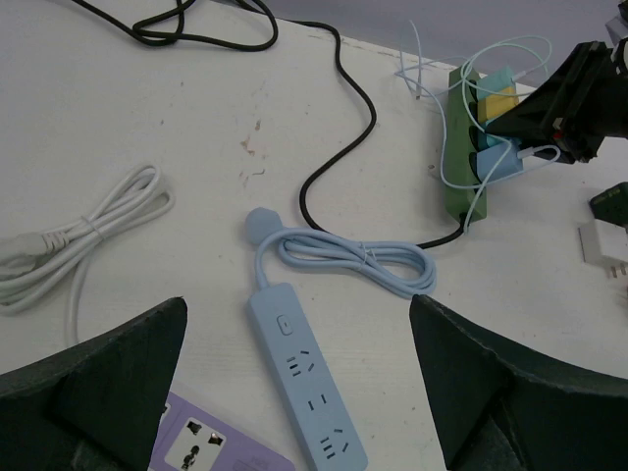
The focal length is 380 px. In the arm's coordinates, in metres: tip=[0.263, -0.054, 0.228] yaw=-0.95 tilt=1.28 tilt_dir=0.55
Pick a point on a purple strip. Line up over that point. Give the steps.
Purple strip: pixel (211, 456)
Where the gripper would land: (246, 365)
Offset right in the picture ≈ -0.023 m
Offset up in the picture ≈ -0.070 m
Picture right, in the arm's axes = (cos(yaw), sin(yaw)) = (cos(-0.95), sin(-0.95)) = (0.582, -0.813)
Picture up, in the arm's axes = (-sin(yaw), cos(yaw)) = (0.813, 0.582)
Move = offset right × picture right + offset up × picture up = -0.023 × (0.582, -0.813) + (-0.070) × (0.813, 0.582) = (-0.070, -0.022) m
Goal = tip + move = (0.263, -0.054) + (-0.070, -0.022) = (0.193, -0.076) m
Distance to move = √((-0.070)² + (-0.022)²) = 0.073 m
Already lined up (within 0.02 m)? 0.073 ≥ 0.02, so no
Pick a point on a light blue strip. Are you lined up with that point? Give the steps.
Light blue strip: pixel (305, 392)
Where the gripper would land: (246, 365)
Offset right in the picture ≈ 0.049 m
Offset up in the picture ≈ -0.024 m
Picture right, in the arm's axes = (cos(yaw), sin(yaw)) = (cos(-0.95), sin(-0.95)) = (0.582, -0.813)
Picture up, in the arm's axes = (-sin(yaw), cos(yaw)) = (0.813, 0.582)
Move = offset right × picture right + offset up × picture up = 0.049 × (0.582, -0.813) + (-0.024) × (0.813, 0.582) = (0.009, -0.054) m
Goal = tip + move = (0.263, -0.054) + (0.009, -0.054) = (0.272, -0.108) m
Distance to move = √(0.009² + (-0.054)²) = 0.055 m
Lined up (within 0.02 m)? 0.055 ≥ 0.02, so no
